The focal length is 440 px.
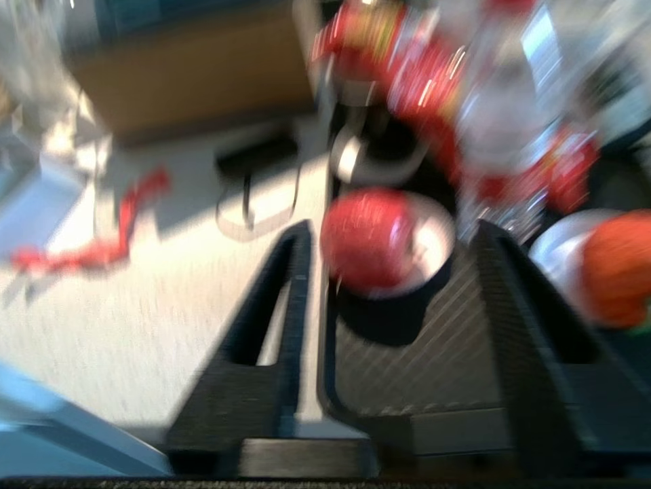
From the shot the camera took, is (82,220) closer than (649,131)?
No

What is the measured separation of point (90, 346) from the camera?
1.358ft

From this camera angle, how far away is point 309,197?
18.80 inches

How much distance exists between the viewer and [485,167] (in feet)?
0.948

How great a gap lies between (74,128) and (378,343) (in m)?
0.552

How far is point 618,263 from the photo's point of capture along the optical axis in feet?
0.863

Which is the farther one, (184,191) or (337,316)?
(184,191)

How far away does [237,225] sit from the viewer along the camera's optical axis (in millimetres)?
478

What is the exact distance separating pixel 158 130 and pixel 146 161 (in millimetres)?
44

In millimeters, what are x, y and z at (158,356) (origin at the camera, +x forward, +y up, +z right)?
(392, -98, -147)

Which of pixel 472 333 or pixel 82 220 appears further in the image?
pixel 82 220

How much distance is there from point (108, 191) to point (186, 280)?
203mm

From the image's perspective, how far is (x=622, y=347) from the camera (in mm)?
291

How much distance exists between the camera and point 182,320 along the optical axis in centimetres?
41.3

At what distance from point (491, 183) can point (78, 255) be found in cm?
43.5

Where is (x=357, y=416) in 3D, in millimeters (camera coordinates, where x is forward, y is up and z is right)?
(314, -124, 22)

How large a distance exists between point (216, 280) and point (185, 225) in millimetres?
93

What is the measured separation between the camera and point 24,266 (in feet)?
1.651

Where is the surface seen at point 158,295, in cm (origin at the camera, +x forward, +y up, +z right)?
(43.8, -5.0, -16.4)

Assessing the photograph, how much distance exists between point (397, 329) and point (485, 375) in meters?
0.077

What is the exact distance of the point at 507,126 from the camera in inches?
10.11
